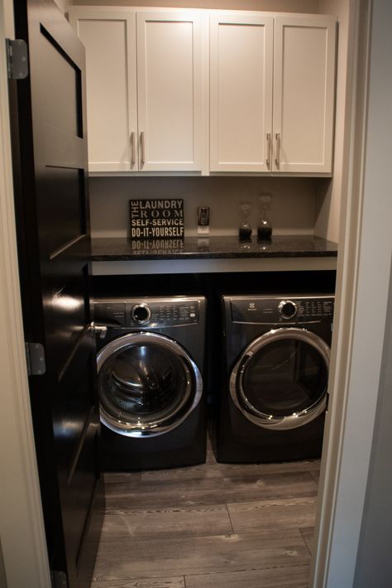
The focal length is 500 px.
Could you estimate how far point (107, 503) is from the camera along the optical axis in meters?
2.29

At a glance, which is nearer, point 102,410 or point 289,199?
point 102,410

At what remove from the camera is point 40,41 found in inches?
45.8

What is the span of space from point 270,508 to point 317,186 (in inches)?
76.6

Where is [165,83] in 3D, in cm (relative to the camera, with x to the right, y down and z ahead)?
(-16, -112, 265)

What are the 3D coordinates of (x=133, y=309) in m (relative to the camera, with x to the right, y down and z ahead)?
(-0.29, 0.07, 2.30)

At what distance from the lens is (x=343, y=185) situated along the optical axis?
1257 millimetres

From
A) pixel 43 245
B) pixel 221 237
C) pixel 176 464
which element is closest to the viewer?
pixel 43 245

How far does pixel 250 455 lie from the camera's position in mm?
2574

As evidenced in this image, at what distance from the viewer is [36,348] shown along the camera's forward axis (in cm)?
120

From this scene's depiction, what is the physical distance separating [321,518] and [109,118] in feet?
7.09

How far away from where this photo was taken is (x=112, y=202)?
10.0ft

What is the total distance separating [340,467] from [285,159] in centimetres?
189

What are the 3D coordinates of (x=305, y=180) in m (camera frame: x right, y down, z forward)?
(0.70, -0.73, 3.17)

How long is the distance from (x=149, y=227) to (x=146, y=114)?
0.67 meters

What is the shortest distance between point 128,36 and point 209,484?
231 centimetres

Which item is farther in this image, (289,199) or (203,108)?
(289,199)

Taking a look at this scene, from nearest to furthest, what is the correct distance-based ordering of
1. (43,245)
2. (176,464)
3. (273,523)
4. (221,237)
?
(43,245)
(273,523)
(176,464)
(221,237)

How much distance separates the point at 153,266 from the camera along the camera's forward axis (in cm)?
248

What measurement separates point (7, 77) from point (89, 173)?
1641 millimetres

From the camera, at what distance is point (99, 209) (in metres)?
3.06

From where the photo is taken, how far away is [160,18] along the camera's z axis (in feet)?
8.43
